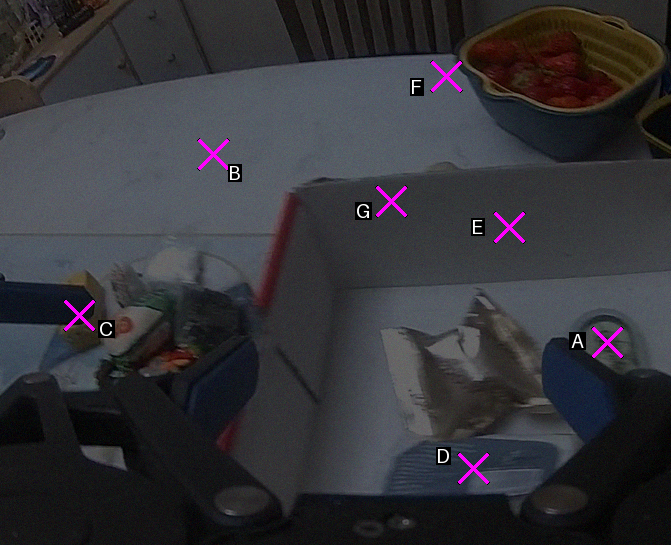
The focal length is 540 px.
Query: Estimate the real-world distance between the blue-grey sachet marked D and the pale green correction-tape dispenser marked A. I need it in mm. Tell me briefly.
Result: About 131 millimetres apart.
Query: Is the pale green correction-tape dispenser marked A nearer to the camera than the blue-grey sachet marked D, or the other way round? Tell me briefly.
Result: The closer one is the blue-grey sachet.
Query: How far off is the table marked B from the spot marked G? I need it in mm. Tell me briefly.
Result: Estimated: 326 millimetres.
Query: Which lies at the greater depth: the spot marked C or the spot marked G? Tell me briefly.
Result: The spot marked G, I'd say.
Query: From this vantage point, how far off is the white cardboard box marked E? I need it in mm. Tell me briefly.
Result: Around 347 millimetres.
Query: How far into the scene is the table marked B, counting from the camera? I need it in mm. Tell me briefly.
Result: The depth is 606 millimetres.
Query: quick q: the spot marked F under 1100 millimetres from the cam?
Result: yes
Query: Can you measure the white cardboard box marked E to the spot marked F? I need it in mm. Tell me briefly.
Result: It comes to 303 millimetres.
